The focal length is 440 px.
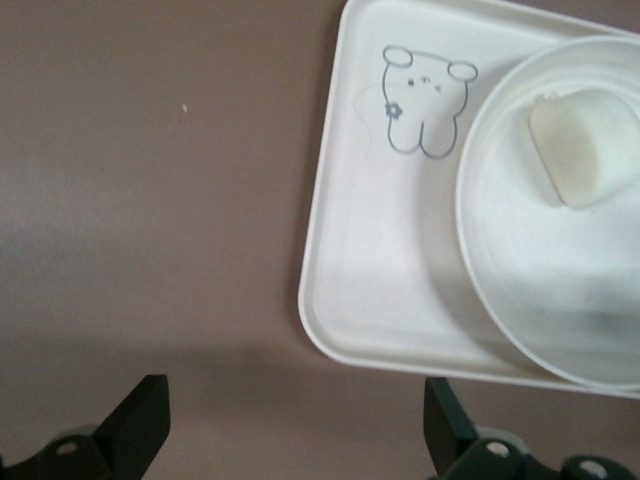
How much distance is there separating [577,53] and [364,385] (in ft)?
0.769

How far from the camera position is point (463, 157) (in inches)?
9.17

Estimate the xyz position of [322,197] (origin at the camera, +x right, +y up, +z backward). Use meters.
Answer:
(0.002, 0.024, -0.243)

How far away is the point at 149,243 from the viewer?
22.9cm

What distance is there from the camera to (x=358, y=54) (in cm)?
25.3

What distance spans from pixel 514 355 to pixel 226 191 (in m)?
0.191

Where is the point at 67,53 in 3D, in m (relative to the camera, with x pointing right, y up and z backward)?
(-0.134, 0.099, -0.229)

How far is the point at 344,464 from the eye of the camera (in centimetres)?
23.5

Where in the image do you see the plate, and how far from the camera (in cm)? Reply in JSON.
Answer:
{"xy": [545, 301], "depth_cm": 25.9}

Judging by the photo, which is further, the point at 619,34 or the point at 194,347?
the point at 619,34

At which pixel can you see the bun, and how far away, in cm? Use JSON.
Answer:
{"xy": [589, 144], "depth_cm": 23.6}

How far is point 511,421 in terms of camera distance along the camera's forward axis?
0.251m

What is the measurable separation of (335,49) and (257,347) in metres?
0.175

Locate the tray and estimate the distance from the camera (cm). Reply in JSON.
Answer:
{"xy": [375, 256], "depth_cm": 24.6}

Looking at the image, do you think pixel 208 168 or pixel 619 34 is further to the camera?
pixel 619 34

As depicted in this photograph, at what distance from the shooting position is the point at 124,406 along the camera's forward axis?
0.127 m

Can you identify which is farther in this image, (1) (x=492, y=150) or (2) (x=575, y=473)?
(1) (x=492, y=150)

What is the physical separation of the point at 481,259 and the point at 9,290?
0.834 feet

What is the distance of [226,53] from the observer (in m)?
0.242

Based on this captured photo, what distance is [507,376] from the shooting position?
24.9 centimetres
